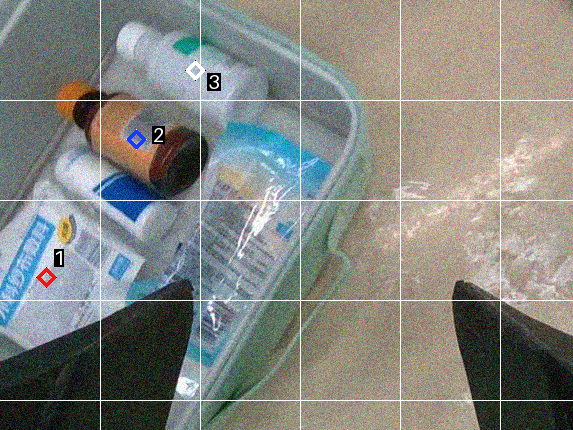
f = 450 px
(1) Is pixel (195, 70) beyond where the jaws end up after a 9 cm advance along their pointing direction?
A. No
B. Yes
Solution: B
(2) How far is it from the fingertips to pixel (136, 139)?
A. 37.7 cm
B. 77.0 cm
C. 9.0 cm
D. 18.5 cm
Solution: D
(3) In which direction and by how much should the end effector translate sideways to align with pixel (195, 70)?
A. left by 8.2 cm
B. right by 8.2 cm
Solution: A
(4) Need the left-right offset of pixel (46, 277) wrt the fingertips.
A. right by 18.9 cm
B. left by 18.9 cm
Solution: B
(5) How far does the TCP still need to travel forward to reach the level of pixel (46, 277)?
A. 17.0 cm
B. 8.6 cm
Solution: B
